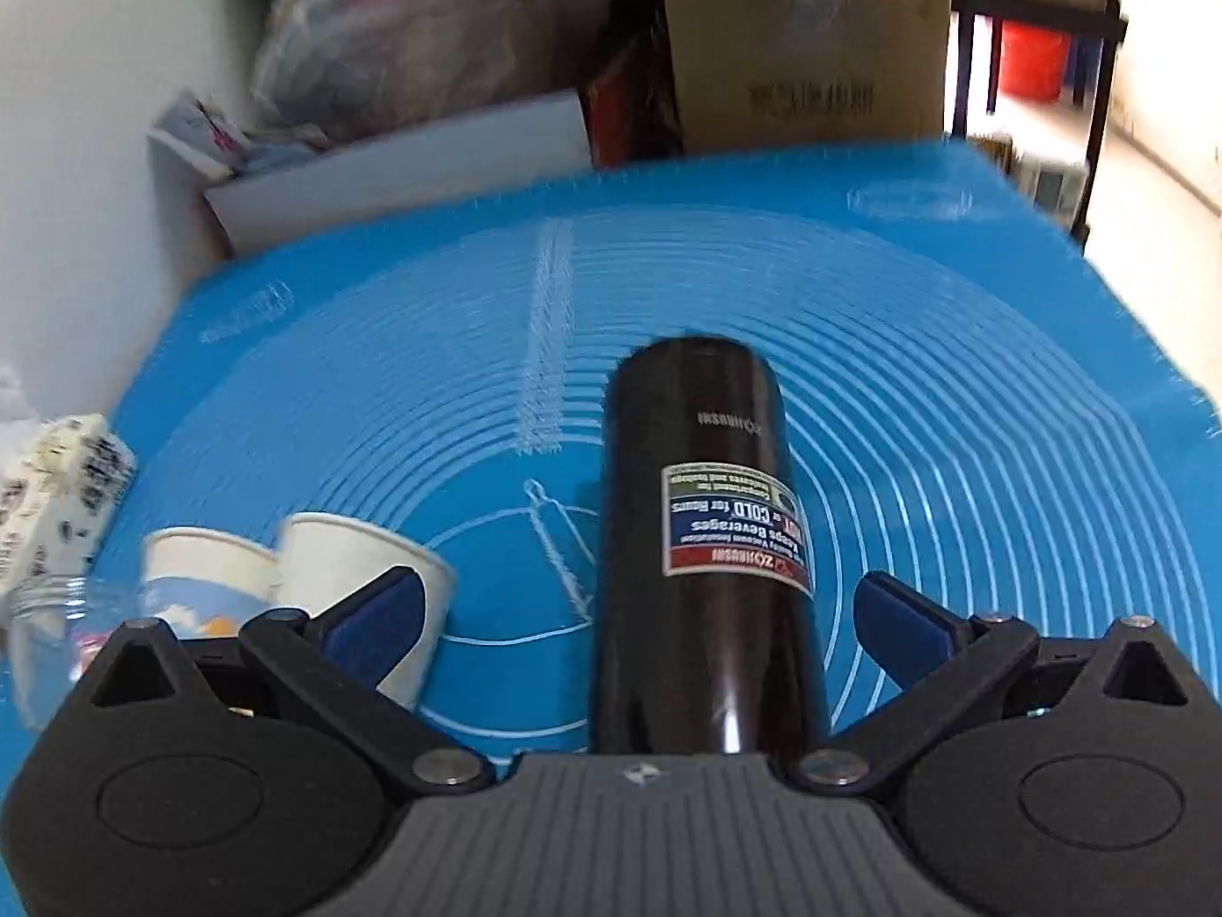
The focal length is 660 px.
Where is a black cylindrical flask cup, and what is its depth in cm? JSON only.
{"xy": [705, 548], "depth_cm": 16.5}
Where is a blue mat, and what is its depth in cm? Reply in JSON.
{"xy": [995, 416], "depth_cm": 26.6}
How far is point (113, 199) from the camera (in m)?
0.384
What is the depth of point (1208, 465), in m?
0.223
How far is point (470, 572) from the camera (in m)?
0.249
